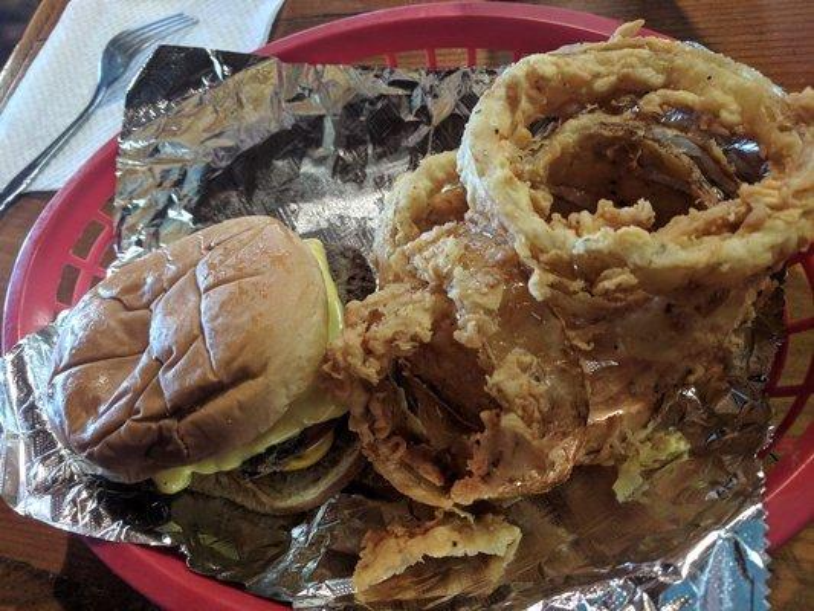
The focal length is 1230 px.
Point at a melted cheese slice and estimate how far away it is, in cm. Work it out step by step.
Location: (287, 423)
Edges: (171, 494), (339, 301)
Apparent size = √((339 − 171)² + (494 − 301)²) = 256 px
Physical size ≈ 8.7 cm
Distance from the camera = focal length × physical size / apparent size = 1230 × 8.7 / 256 = 41.8 cm
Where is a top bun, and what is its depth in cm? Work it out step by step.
Location: (191, 349)
Edges: (63, 440), (313, 260)
Apparent size = √((313 − 63)² + (440 − 260)²) = 308 px
Physical size ≈ 10.1 cm
Distance from the camera = focal length × physical size / apparent size = 1230 × 10.1 / 308 = 40.3 cm
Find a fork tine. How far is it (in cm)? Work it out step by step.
Location: (158, 32)
Edges: (124, 45), (193, 19)
Apparent size = √((193 − 124)² + (45 − 19)²) = 74 px
Physical size ≈ 3.7 cm
Distance from the camera = focal length × physical size / apparent size = 1230 × 3.7 / 74 = 61.5 cm
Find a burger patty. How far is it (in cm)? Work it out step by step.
Location: (290, 449)
Edges: (243, 475), (345, 420)
Apparent size = √((345 − 243)² + (475 − 420)²) = 116 px
Physical size ≈ 4.0 cm
Distance from the camera = focal length × physical size / apparent size = 1230 × 4.0 / 116 = 42.4 cm
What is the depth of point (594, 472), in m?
0.439
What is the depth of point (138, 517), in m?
0.438
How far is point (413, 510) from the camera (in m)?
0.432
